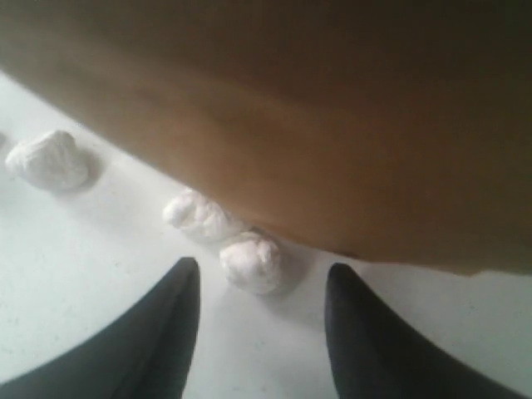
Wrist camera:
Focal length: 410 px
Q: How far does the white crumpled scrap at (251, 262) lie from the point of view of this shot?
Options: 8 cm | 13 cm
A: 13 cm
